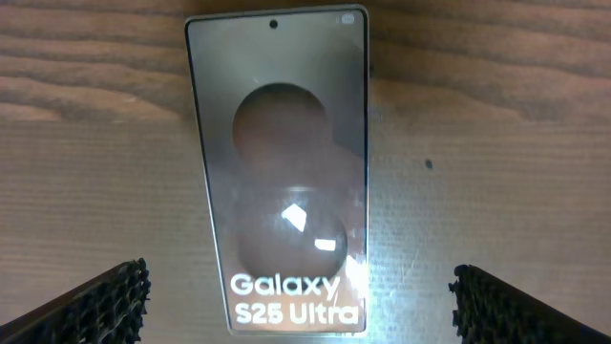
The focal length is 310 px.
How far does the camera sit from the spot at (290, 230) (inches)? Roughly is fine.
Roughly 6 inches
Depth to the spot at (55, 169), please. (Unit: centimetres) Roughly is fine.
Roughly 16 centimetres
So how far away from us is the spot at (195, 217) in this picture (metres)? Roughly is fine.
Roughly 0.16 metres
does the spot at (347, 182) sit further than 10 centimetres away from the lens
Yes
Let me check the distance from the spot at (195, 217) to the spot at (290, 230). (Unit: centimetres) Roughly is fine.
Roughly 5 centimetres
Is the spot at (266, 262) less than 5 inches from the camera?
No
